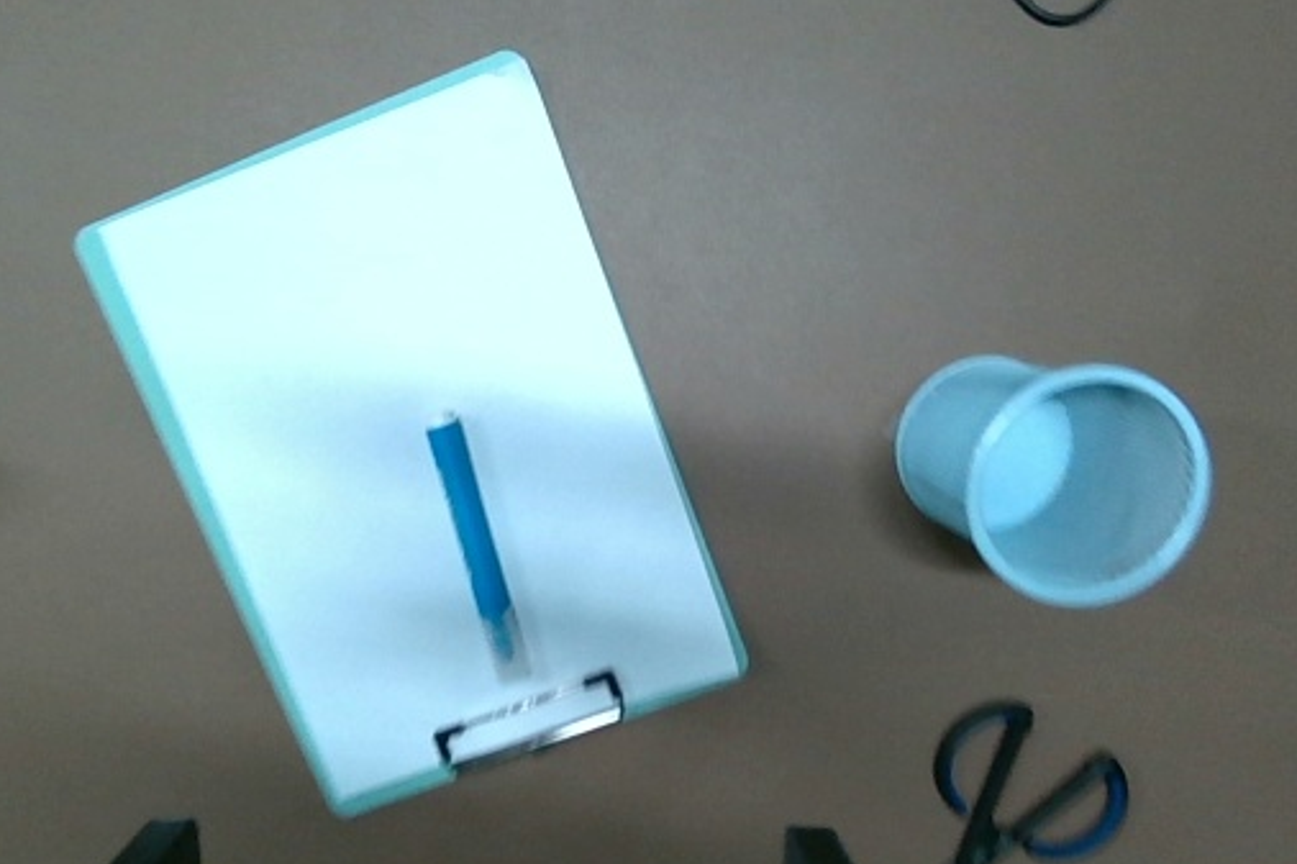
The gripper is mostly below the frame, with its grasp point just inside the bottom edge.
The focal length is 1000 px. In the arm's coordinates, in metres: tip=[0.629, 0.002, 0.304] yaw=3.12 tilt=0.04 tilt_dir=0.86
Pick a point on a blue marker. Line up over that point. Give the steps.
Blue marker: pixel (449, 449)
Where the gripper would land: (557, 519)
Offset right in the image ≈ -0.049 m
Offset up in the image ≈ 0.035 m
Image right, in the arm's axes = (cos(yaw), sin(yaw)) = (cos(3.12), sin(3.12)) = (-1.000, 0.022)
Image up, in the arm's axes = (-sin(yaw), cos(yaw)) = (-0.022, -1.000)
Move = offset right · image right + offset up · image up = -0.049 · (-1.000, 0.022) + 0.035 · (-0.022, -1.000) = (0.048, -0.036) m
New position = tip + move = (0.629, 0.002) + (0.048, -0.036) = (0.677, -0.034) m
Length of the move = √(0.048² + (-0.036)²) = 0.060 m
Lined up before moving (within 0.02 m)? 0.060 ≥ 0.02, so no
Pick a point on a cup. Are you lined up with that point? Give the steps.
Cup: pixel (1070, 473)
Where the gripper would land: (557, 519)
Offset right in the image ≈ 0.231 m
Offset up in the image ≈ 0.021 m
Image right, in the arm's axes = (cos(yaw), sin(yaw)) = (cos(3.12), sin(3.12)) = (-1.000, 0.022)
Image up, in the arm's axes = (-sin(yaw), cos(yaw)) = (-0.022, -1.000)
Move = offset right · image right + offset up · image up = 0.231 · (-1.000, 0.022) + 0.021 · (-0.022, -1.000) = (-0.231, -0.016) m
New position = tip + move = (0.629, 0.002) + (-0.231, -0.016) = (0.398, -0.014) m
Length of the move = √((-0.231)² + (-0.016)²) = 0.232 m
Lined up (within 0.02 m)? 0.232 ≥ 0.02, so no
